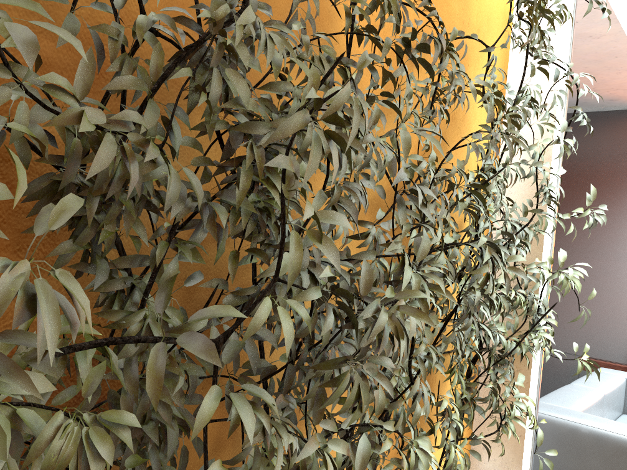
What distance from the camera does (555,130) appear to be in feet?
8.47

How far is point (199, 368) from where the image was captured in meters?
1.04

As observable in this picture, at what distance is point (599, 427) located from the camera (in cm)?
280

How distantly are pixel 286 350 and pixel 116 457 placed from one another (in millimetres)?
439

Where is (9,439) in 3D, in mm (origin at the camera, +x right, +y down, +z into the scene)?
(-343, 230, 623)

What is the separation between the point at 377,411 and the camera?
129 cm

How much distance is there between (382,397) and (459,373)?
34.3 inches

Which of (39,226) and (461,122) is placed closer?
(39,226)

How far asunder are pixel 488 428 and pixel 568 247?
133 inches

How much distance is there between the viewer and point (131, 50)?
93cm

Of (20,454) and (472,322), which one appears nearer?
(20,454)

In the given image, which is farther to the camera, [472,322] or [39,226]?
[472,322]

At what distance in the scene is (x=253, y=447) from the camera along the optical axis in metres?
1.03

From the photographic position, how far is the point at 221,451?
143 centimetres

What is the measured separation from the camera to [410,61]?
2.01m

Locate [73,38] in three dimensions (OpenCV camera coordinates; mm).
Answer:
(-275, -225, 632)

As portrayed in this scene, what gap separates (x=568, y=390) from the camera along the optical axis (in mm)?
3523

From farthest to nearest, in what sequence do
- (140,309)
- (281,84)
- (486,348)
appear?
(486,348)
(281,84)
(140,309)

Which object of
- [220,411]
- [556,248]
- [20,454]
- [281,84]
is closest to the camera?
[20,454]

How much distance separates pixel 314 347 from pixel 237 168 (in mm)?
470

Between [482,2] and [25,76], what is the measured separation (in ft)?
7.26

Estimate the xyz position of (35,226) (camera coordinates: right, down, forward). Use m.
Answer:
(-0.30, -0.01, 0.59)

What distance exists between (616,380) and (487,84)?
10.3ft
